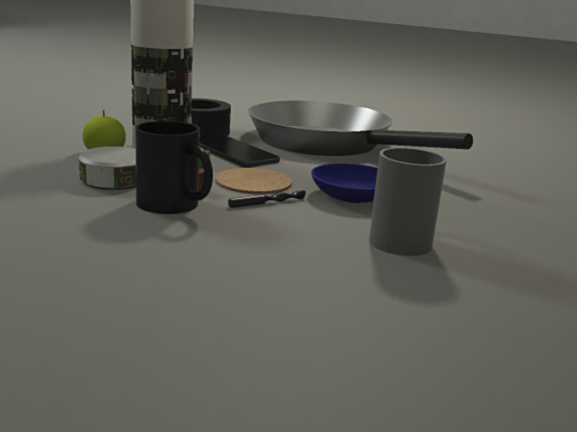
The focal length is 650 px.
Which has the lower depth value, the spot at (282, 117) or the mug at pixel (170, 167)? -> mug at pixel (170, 167)
Which has the lower depth value, the spot at (386, 206) or the can at pixel (108, 168)? -> spot at (386, 206)
Which has the lower depth value, the phone at pixel (238, 152) or the pan at pixel (339, 122)? -> phone
